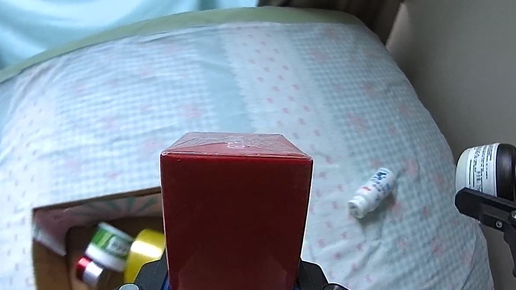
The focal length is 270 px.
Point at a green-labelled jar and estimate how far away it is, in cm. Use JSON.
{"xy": [110, 246], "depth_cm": 34.8}
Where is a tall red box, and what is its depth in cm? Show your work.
Position in the image: (235, 246)
Opposite edges: (166, 254), (300, 258)
Size in the image = sqrt((300 - 166)**2 + (258 - 254)**2) = 134 px
True size ~ 4.4 cm
Distance from the camera = focal length * true size / size in the image = 270 * 4.4 / 134 = 8.9 cm
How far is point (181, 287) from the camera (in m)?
0.086
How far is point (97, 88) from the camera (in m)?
0.531
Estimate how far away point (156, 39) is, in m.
0.591
